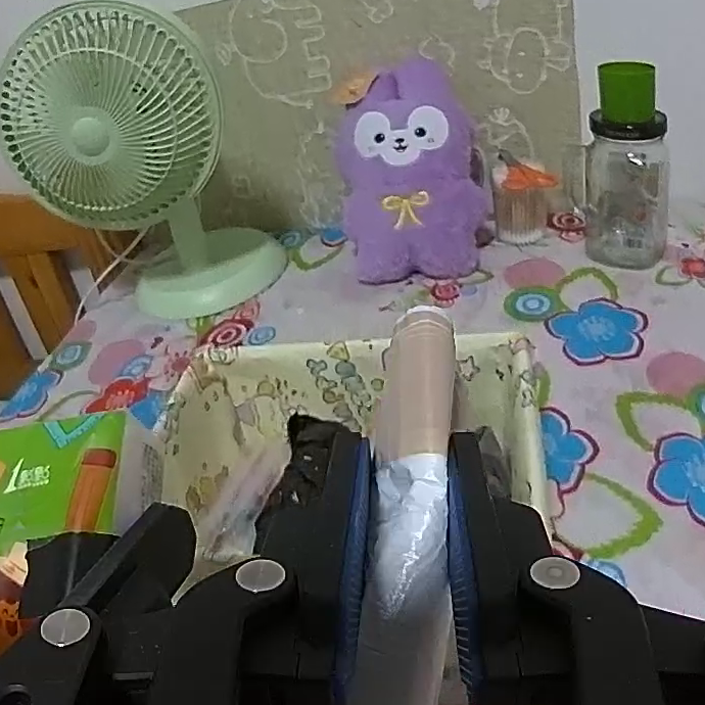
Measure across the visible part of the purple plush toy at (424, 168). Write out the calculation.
Physical span ≈ 12.4 cm
Opposite edges: (343, 178), (470, 163)
Apparent span = sqrt((470 - 343)^2 + (178 - 163)^2) = 128 px
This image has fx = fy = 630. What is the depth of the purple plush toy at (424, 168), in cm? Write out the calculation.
Distance from the camera = focal length * physical span / apparent span = 630 * 12.4 / 128 = 61.0 cm
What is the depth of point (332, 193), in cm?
72.3
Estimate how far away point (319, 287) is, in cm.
61.9
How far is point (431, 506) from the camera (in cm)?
10.6
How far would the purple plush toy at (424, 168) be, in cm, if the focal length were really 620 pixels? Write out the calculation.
Distance from the camera = focal length * physical span / apparent span = 620 * 12.4 / 128 = 60.1 cm
